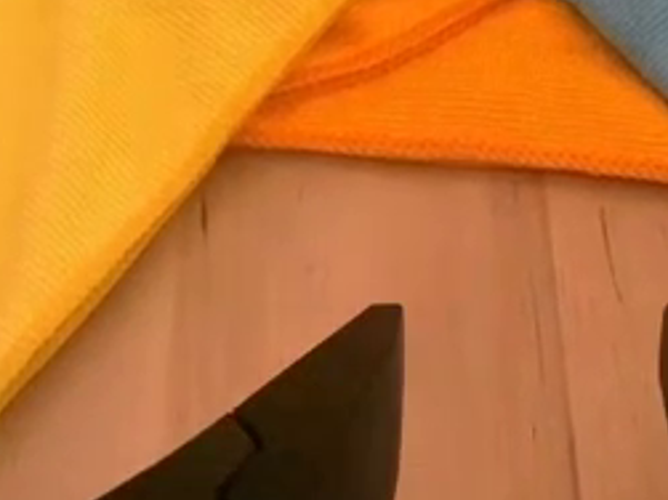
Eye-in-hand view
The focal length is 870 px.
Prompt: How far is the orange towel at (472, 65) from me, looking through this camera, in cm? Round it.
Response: about 23 cm

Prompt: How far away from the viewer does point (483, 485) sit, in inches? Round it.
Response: about 8 in

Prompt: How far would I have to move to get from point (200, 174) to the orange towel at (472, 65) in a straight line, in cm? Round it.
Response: about 8 cm

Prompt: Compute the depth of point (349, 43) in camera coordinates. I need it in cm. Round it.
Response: about 23 cm

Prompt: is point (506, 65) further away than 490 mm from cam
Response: nope

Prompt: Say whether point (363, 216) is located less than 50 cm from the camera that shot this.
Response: yep

